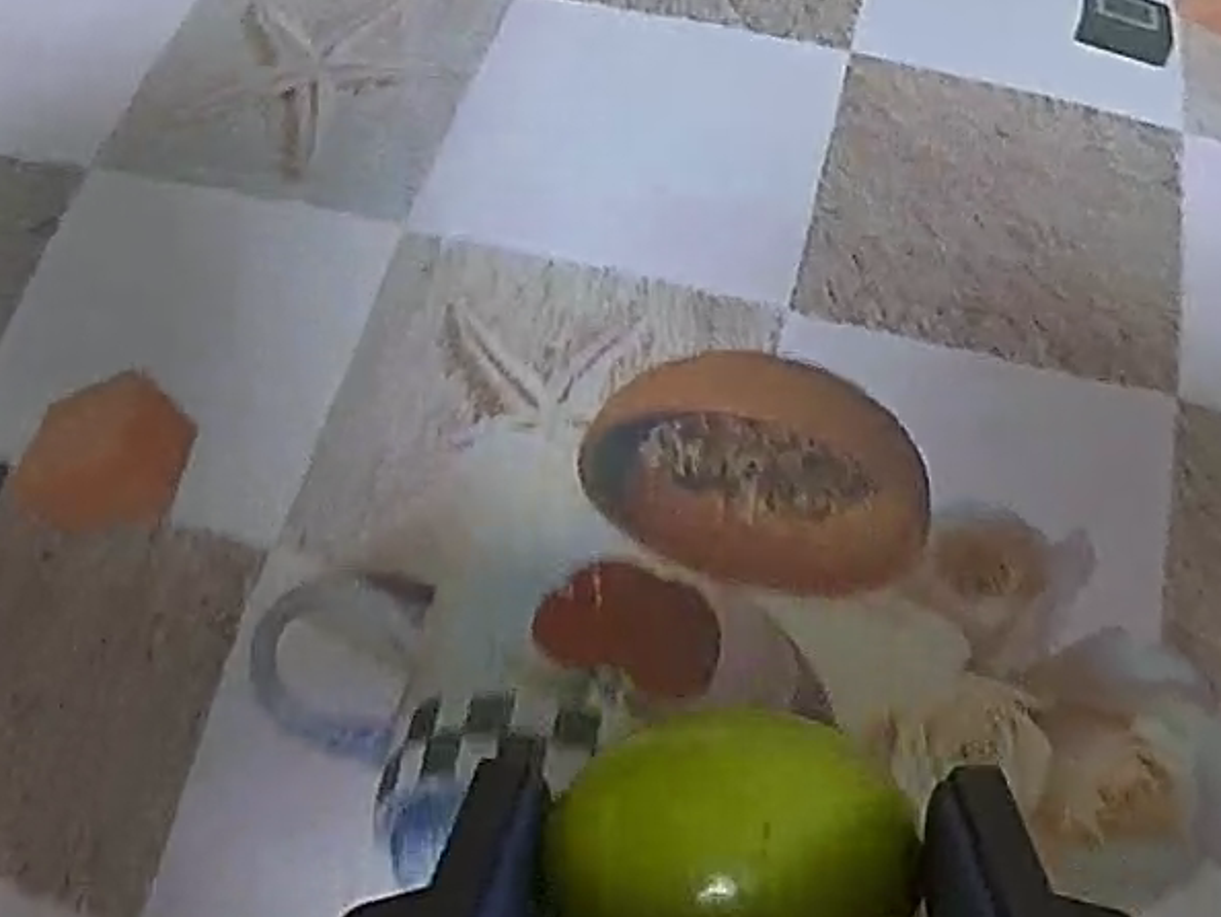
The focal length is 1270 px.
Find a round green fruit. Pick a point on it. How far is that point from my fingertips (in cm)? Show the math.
Where the fingertips would meet: at (719, 789), depth ≈ 13.1 cm
Round green fruit: at (730, 901), depth ≈ 10.3 cm
Ahead = object depth − fingertip depth = 10.3 − 13.1 = -2.8 cm
Right of the fingertips ≈ 0.1 cm
Down from the fingertips ≈ 0.3 cm
Total distance = √(ahead² + right² + down²) = √((-2.8)² + 0.1² + 0.3²) = 2.8 cm
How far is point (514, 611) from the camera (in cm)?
17.9
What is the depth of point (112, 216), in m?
0.208
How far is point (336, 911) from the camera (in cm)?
15.7
